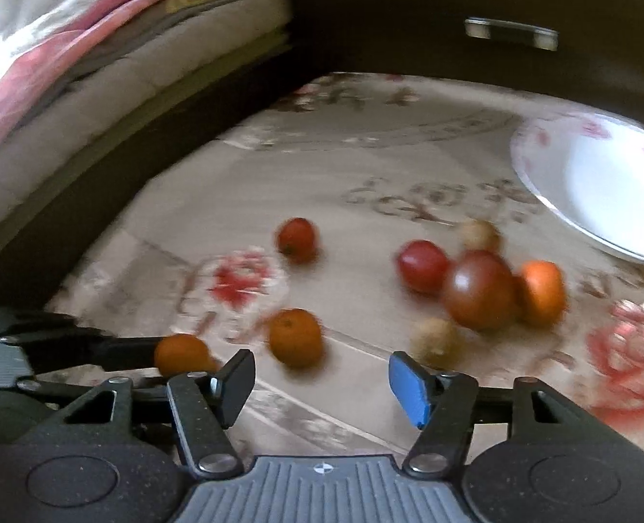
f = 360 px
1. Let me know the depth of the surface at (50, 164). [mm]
241 millimeters
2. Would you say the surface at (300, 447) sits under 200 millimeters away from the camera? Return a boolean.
True
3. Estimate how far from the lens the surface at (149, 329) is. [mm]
229 millimeters
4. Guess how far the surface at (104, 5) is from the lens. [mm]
273 millimeters
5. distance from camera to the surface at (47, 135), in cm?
22.9 centimeters
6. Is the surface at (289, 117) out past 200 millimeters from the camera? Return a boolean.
True
